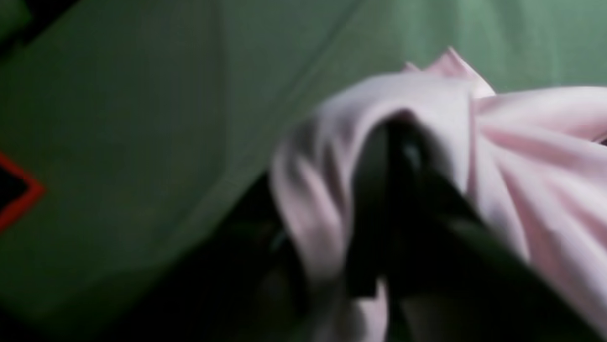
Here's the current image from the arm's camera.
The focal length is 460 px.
Checking: how far is the point at 42,210 from my camera right now?
21.1 centimetres

Can you tell how far the point at 315,98 is from the camera?
24.5 centimetres

Of the point at 324,36 and the point at 112,192, which lies nearer to the camera?
the point at 112,192

I'd like to know the distance between the point at 324,36 and the point at 42,210.
16.0 centimetres

